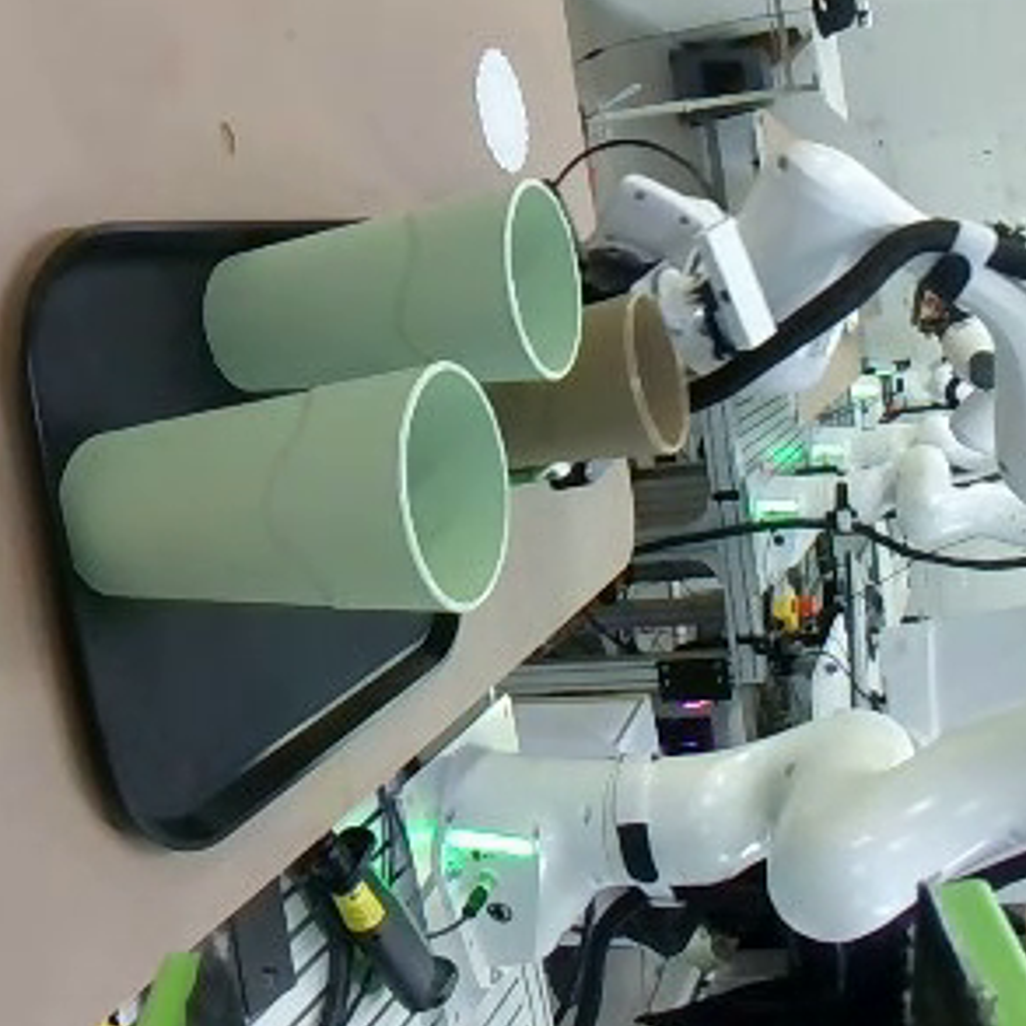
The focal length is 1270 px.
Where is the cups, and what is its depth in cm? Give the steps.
Pixel: (362, 292)
Opposite edges: (203, 295), (581, 279)
Apparent span = sqrt((581 - 203)**2 + (295 - 279)**2) = 378 px
Actual span ~ 17.3 cm
Depth = focal length * actual span / apparent span = 1270 * 17.3 / 378 = 58.1 cm
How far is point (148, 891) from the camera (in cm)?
49.5
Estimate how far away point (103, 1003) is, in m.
0.456
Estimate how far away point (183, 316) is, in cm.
55.0
